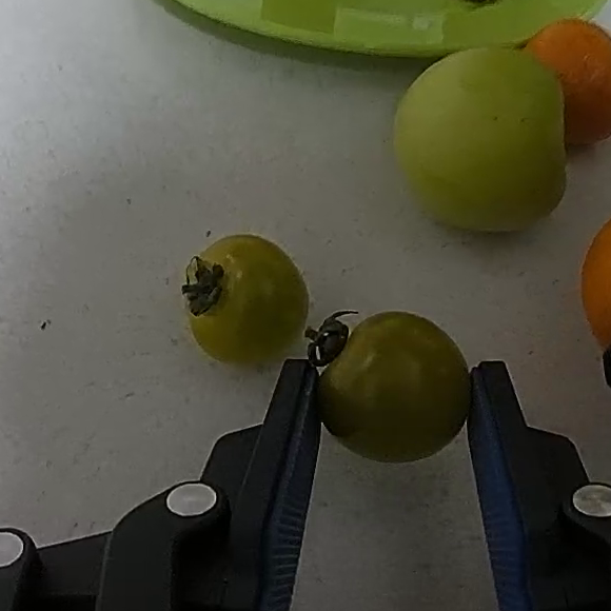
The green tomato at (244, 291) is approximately 1.1 inches in width.
